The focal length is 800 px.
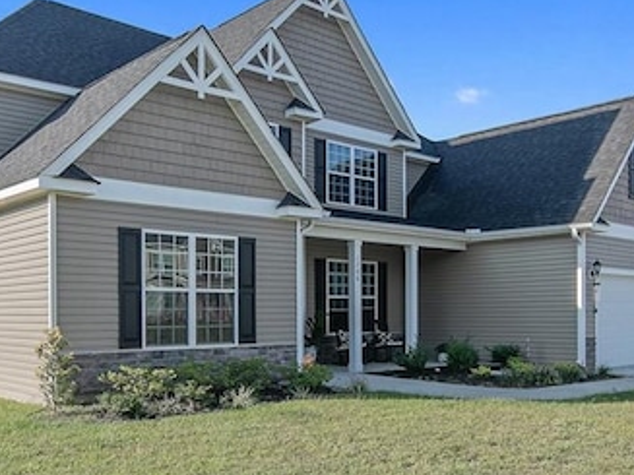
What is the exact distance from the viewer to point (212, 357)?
42.9 feet

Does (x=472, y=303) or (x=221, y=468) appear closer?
(x=221, y=468)

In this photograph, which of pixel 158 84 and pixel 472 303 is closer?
pixel 158 84

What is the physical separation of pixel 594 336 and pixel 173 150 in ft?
34.3

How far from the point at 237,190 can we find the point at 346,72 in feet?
23.0

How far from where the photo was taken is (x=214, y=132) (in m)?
13.3

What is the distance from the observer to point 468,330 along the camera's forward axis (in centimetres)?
1967

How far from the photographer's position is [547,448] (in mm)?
8463

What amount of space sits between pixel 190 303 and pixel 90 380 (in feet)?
6.84

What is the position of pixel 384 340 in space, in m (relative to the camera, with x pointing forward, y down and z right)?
(19.34, 2.41, 1.60)

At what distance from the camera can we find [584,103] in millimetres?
21534

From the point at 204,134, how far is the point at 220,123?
412mm

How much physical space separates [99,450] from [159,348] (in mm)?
4267

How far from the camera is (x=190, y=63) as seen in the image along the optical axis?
12780 millimetres

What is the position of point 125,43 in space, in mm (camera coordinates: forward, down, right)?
(18266, -4540, -4500)

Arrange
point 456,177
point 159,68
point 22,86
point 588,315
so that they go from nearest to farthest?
1. point 159,68
2. point 22,86
3. point 588,315
4. point 456,177

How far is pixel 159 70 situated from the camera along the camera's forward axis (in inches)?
474

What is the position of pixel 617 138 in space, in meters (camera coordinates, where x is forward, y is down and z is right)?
(19.05, -2.36, 7.09)

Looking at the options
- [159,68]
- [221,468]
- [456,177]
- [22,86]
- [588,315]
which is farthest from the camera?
[456,177]

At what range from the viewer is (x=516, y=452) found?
8248 millimetres

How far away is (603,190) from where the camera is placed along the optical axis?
58.2 feet

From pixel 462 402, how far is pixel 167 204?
17.5 feet
